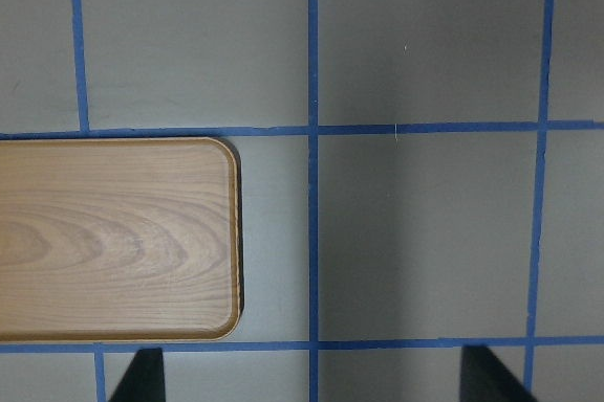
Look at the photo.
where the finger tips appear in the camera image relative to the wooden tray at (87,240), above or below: below
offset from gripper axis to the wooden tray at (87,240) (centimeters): 21.3 to the left, 4.3 down
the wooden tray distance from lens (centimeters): 52.7
